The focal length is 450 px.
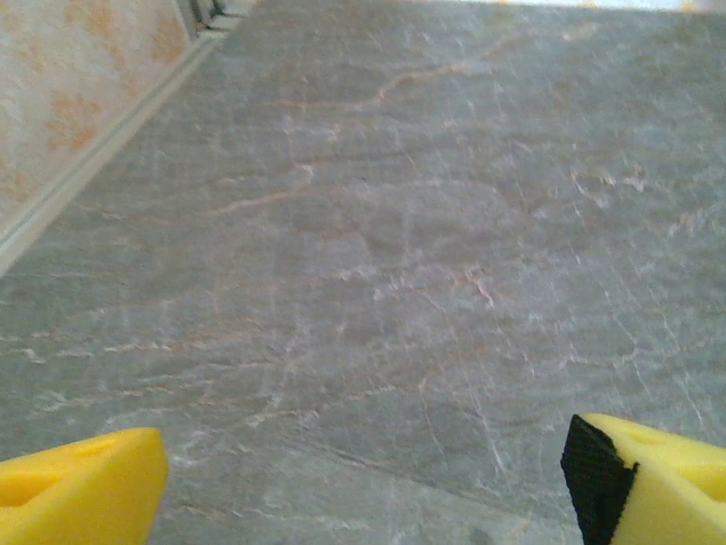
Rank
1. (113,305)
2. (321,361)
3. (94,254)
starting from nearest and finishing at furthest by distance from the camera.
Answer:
(321,361) < (113,305) < (94,254)

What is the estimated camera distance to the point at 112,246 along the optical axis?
224mm

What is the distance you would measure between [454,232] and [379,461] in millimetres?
112

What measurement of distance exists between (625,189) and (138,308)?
24.4cm

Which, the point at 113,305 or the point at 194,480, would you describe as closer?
the point at 194,480

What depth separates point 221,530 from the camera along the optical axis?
0.469 feet

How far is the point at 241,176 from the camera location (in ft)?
0.829

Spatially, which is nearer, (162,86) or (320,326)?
(320,326)

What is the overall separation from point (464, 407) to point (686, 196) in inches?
6.46

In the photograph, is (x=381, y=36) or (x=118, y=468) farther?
(x=381, y=36)

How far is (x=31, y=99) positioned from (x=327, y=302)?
0.281m

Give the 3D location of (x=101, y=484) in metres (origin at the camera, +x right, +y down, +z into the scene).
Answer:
(-0.043, 0.035, 0.073)

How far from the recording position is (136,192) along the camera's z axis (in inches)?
9.80

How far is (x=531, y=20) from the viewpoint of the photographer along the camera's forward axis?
35.6 centimetres

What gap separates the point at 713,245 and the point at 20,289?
0.324 m

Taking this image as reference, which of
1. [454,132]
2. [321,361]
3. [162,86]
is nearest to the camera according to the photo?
[321,361]

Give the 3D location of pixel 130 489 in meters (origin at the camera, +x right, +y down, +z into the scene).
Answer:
(-0.043, 0.040, 0.081)

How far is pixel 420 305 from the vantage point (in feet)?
0.632

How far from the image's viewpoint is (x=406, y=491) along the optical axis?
0.147 m

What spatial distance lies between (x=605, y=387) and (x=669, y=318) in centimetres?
4.5

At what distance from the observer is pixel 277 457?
0.156m

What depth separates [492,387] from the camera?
16.8cm

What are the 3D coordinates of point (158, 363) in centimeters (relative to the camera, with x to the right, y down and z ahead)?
(-8.3, 3.7, 18.2)
